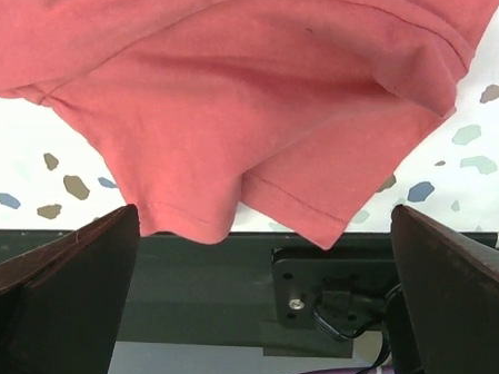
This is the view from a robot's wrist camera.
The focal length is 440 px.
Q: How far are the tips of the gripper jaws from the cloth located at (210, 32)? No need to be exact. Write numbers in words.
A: nine centimetres
